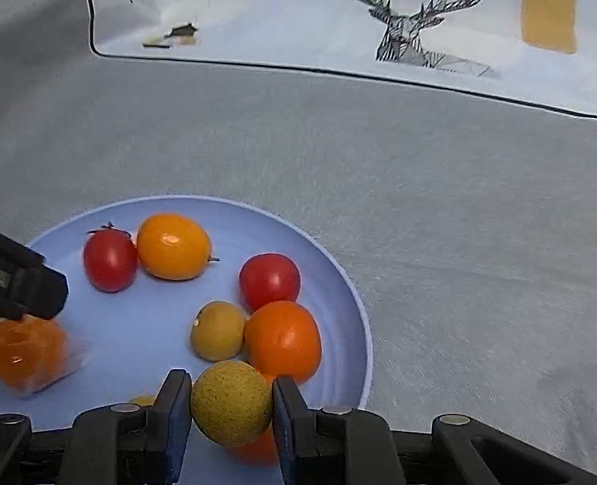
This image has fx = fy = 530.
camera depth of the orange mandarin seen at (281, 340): 21.6 cm
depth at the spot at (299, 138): 37.3 cm
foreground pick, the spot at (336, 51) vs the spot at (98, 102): The spot at (98, 102)
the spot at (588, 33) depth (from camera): 46.1 cm
